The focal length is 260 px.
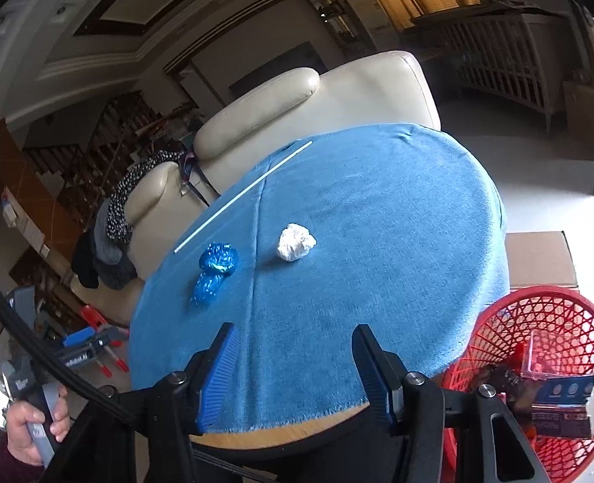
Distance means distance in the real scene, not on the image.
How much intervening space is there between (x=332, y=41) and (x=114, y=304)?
4.957 meters

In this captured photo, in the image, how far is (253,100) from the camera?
0.780m

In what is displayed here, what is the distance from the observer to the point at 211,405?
7.0 centimetres

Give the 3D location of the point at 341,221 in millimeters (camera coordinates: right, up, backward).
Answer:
(71, 32, -410)

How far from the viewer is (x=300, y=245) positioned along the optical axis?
14.72 inches

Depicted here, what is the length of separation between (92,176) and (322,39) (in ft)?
13.918

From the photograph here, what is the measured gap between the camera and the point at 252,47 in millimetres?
3622

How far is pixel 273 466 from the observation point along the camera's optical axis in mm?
197

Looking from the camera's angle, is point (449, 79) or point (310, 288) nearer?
point (310, 288)

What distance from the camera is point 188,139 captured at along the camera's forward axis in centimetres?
330.0

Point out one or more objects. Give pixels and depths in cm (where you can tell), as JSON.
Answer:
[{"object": "cream leather sofa", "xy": [310, 107], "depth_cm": 79.8}, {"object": "blue cloth", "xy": [393, 216], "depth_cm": 35.3}, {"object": "cardboard box", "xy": [540, 258]}, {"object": "long white stick", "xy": [243, 192], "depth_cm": 78.9}, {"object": "crumpled white paper ball", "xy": [295, 242], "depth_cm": 38.3}, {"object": "red mesh basket", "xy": [573, 312]}]

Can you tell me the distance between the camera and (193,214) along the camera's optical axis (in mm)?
1053

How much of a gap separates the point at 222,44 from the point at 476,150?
4.496 m

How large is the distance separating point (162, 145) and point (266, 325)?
3.368 m

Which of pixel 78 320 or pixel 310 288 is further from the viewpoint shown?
pixel 78 320

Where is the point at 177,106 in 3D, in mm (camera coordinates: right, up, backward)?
(-2291, 2688, -4142)

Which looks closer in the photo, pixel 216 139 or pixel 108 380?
pixel 216 139

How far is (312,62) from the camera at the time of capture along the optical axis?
377.7 centimetres
